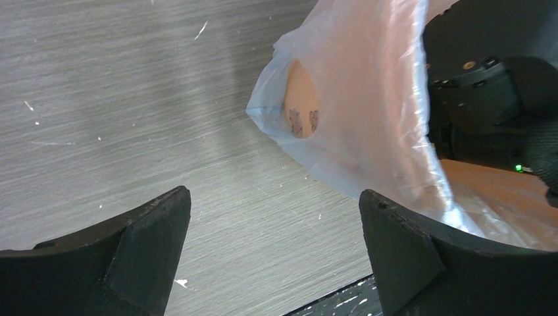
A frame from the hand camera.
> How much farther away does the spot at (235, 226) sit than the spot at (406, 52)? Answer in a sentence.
The camera's distance to the spot at (235, 226) is greater than its distance to the spot at (406, 52) by 24.7 cm.
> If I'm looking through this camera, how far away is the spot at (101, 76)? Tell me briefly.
The spot at (101, 76) is at a depth of 29.3 cm.
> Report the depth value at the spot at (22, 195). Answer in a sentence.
Measured from the camera, the spot at (22, 195) is 28.4 cm away.
